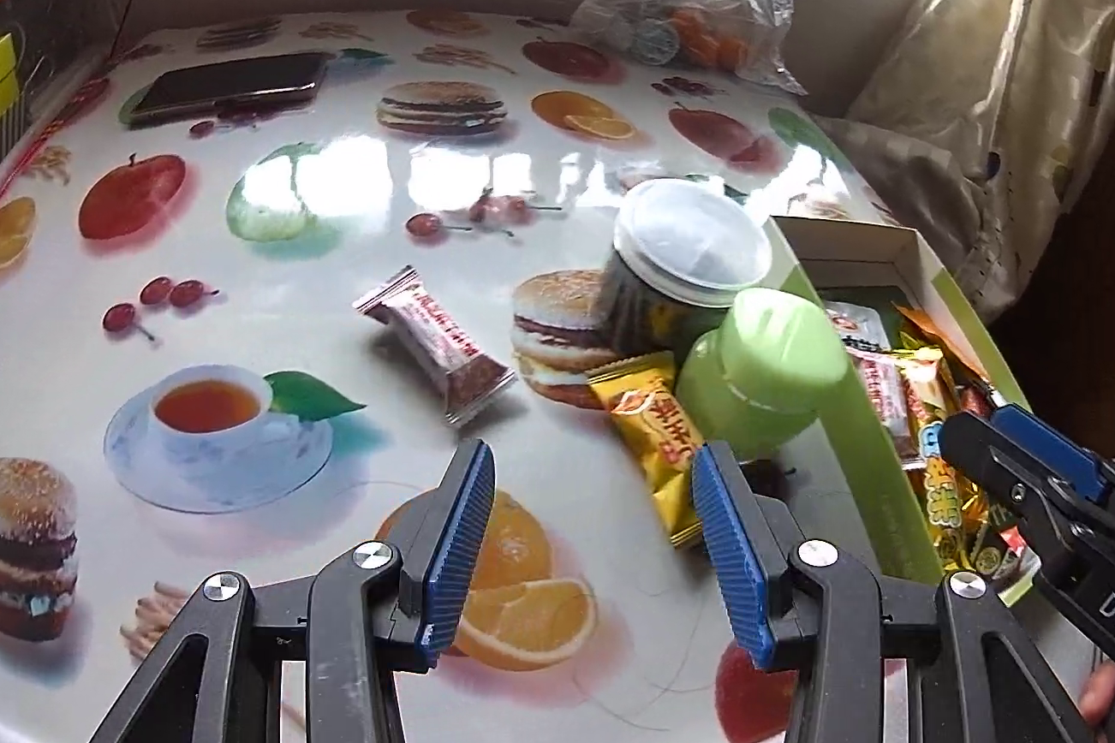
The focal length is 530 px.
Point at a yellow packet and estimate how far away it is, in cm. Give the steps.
Location: (658, 439)
Edges: (636, 462), (697, 430)
Size in the image = sqrt((697 - 636)^2 + (462 - 430)^2) = 69 px
Actual size: about 2.7 cm
Depth = focal length * actual size / size in the image = 530 * 2.7 / 69 = 20.7 cm
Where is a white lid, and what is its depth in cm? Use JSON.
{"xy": [692, 251], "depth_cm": 20.8}
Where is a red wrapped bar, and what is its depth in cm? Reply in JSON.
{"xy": [439, 336], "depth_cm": 20.3}
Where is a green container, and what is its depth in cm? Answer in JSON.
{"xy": [765, 371], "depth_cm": 17.5}
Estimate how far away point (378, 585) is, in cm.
7.1
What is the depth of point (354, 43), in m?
0.391
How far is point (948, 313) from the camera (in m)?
0.301
